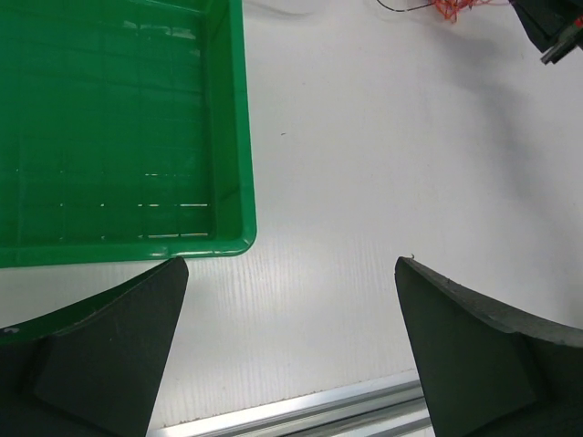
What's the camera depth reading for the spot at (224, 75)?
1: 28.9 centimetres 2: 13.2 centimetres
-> 1: 28.9 centimetres
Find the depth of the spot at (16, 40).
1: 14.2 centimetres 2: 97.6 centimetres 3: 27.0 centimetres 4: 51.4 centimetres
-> 3: 27.0 centimetres
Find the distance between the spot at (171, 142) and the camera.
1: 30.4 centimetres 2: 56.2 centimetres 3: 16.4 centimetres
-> 1: 30.4 centimetres
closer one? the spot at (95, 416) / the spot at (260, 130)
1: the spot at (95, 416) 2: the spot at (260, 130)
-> 1: the spot at (95, 416)
